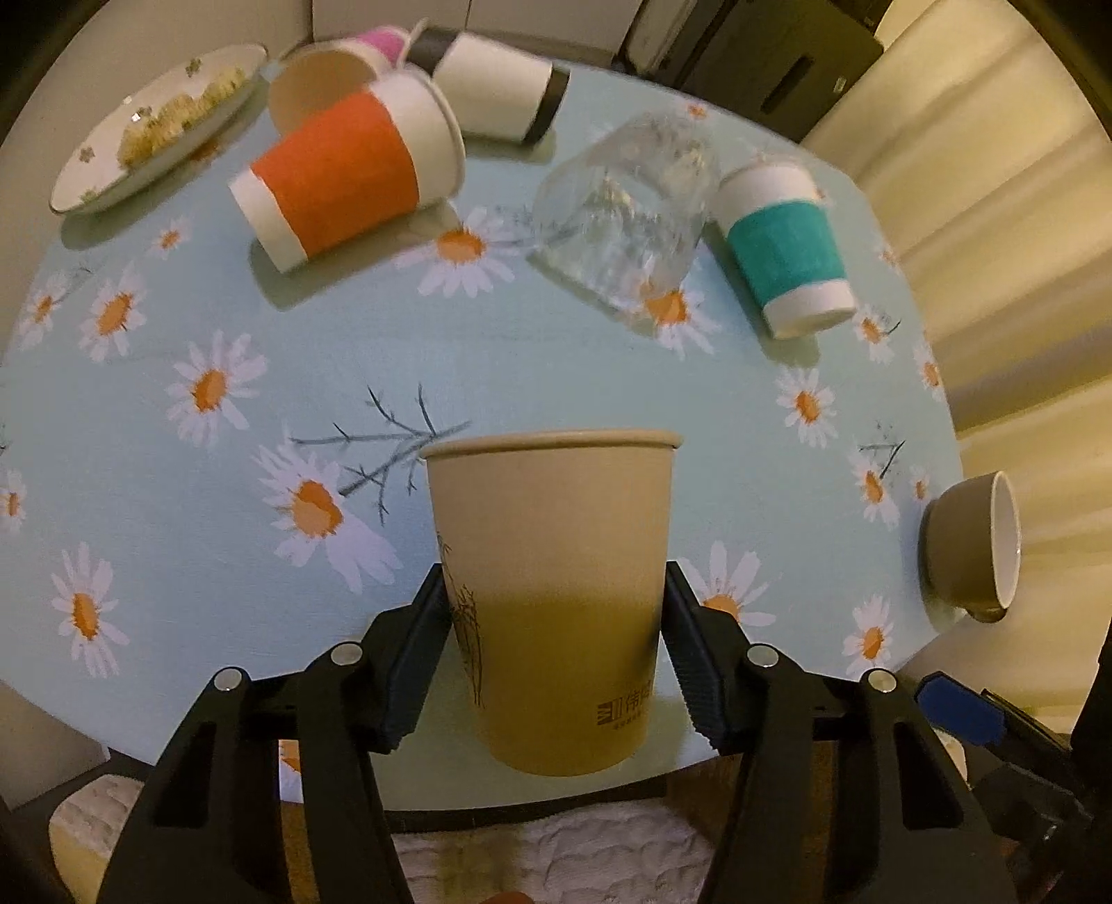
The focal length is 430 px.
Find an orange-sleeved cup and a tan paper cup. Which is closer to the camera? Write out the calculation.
Orange-sleeved cup: at (380, 155), depth ≈ 12.6 cm
Tan paper cup: at (550, 526), depth ≈ 8.4 cm
Comparison: 8.4 < 12.6
Closer: tan paper cup
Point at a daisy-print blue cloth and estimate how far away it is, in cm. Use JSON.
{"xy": [214, 491], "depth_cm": 13.2}
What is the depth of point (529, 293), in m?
0.19
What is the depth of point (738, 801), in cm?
4.5
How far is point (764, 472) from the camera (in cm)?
20.1
